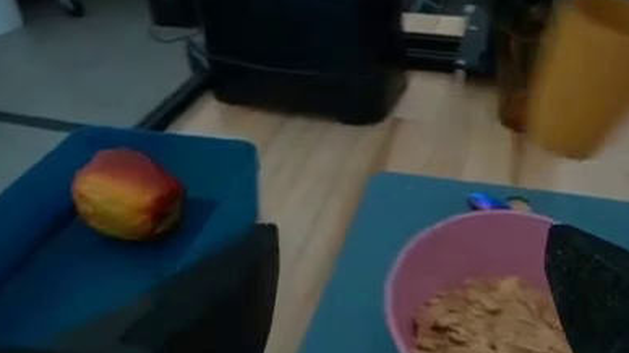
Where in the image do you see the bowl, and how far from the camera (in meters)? column 503, row 335, 0.311 meters
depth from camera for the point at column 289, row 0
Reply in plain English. The distance between the lens and the point at column 289, row 0 is 0.545 meters.
